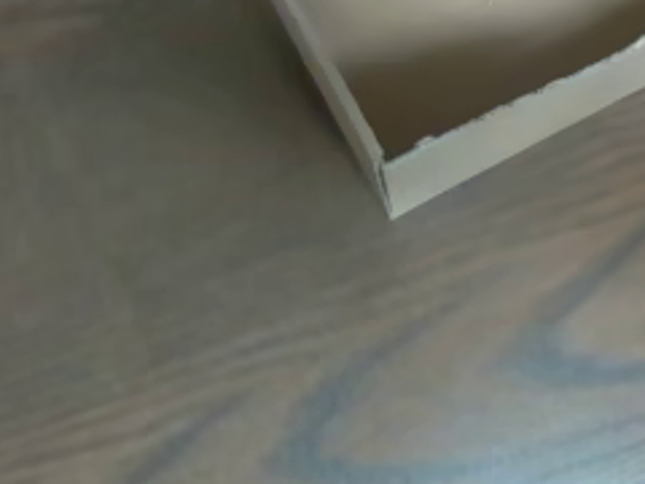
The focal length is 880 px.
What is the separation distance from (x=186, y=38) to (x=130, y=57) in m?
0.026

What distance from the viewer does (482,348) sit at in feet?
1.243

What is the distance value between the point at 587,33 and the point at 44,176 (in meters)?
0.252

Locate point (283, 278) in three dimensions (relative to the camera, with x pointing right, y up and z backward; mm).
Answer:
(-15, -16, -395)

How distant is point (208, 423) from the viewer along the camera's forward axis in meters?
0.389

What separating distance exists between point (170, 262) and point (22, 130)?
0.089 metres

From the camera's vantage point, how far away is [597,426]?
1.202 ft

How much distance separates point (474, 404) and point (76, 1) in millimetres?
255

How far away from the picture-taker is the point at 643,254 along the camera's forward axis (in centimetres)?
37.6

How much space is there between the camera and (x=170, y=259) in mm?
403

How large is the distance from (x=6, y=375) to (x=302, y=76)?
0.596 ft

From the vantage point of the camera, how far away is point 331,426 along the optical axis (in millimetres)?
382

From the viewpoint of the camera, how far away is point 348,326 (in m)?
0.388

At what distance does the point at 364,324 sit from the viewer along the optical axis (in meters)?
0.387

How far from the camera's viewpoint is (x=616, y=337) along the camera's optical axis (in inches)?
14.63

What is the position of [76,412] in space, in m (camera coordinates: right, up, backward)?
(-0.102, -0.074, -0.397)

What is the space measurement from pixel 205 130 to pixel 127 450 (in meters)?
0.143

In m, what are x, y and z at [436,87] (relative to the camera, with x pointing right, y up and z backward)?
(0.053, 0.070, -0.401)
